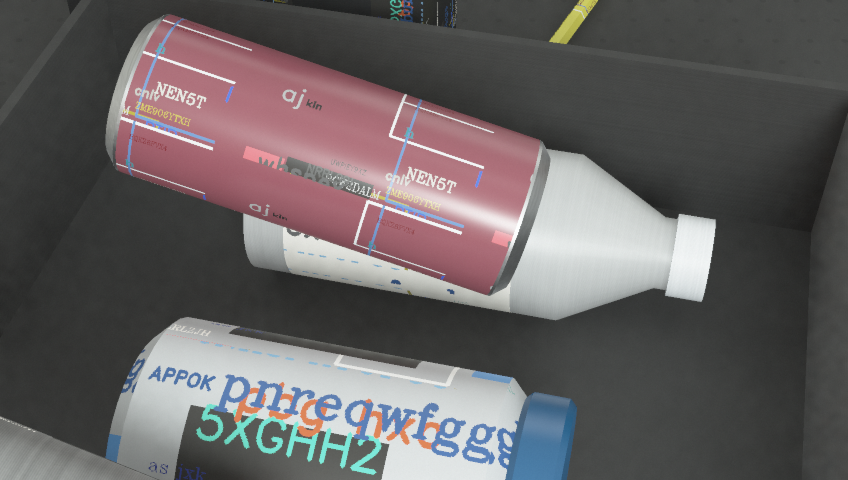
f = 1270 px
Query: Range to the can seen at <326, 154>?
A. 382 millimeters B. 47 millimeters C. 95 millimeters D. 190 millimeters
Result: A
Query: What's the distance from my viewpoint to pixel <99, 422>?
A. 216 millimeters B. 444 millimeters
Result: B
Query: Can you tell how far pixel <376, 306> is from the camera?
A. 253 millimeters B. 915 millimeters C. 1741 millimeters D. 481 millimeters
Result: D
